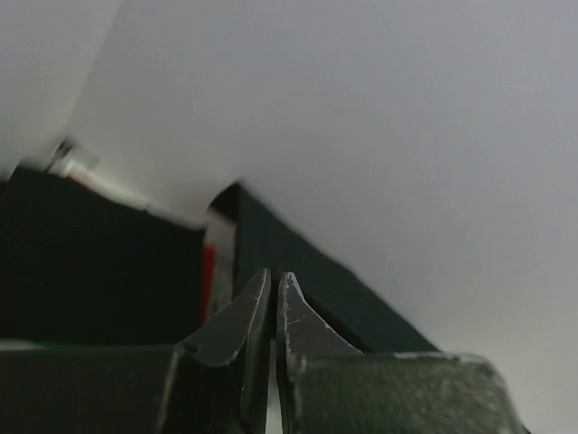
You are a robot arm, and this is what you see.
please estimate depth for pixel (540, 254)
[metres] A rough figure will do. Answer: 0.53 metres
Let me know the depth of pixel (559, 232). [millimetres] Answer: 500 millimetres
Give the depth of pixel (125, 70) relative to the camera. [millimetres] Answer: 454 millimetres
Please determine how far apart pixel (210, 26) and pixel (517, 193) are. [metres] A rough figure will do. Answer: 0.45 metres
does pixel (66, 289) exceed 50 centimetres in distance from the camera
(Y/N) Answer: N
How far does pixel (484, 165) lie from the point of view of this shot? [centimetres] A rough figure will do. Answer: 46 centimetres
